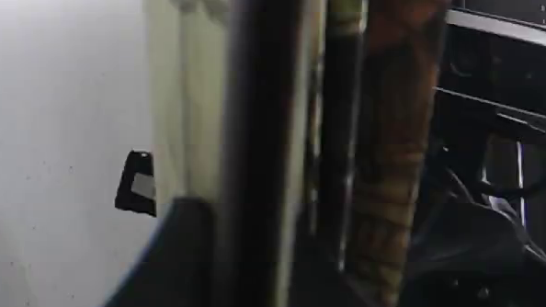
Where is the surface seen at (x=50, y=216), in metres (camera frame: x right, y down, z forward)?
(-0.111, 0.031, 0.411)

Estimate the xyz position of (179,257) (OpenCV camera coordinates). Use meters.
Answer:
(-0.011, 0.012, 0.098)

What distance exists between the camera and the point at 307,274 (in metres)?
0.096

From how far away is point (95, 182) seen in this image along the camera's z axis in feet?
1.572

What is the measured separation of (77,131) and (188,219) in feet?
1.170

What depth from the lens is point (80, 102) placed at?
455 millimetres

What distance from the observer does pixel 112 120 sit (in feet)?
1.683

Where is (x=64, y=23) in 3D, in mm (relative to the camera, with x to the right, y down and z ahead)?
(-112, -69, 433)

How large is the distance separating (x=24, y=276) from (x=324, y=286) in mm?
313

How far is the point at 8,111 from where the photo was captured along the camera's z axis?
0.361 metres

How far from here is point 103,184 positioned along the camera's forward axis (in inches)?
19.48

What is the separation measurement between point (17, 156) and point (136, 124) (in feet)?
0.649

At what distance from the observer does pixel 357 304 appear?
0.090m

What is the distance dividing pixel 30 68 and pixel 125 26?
16.4cm

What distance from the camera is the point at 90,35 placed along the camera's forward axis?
47.5 centimetres

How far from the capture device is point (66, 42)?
0.433m
